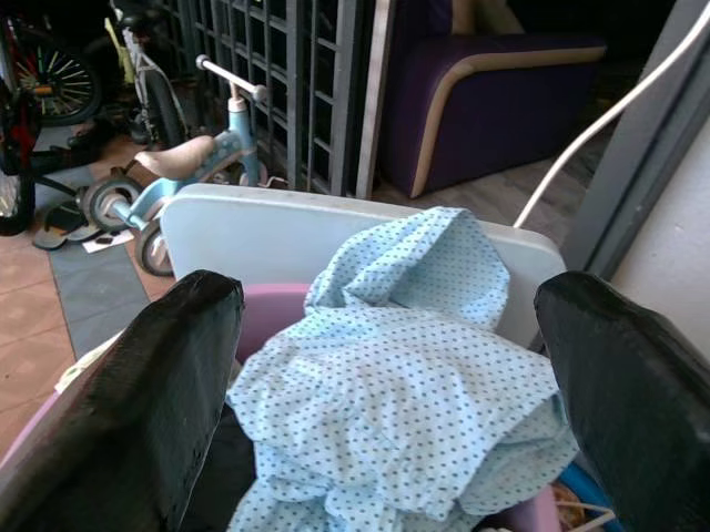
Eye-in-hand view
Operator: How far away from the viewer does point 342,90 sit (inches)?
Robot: 45.0
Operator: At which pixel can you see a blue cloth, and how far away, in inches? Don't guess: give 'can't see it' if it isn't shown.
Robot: 411,378, 11.2 in
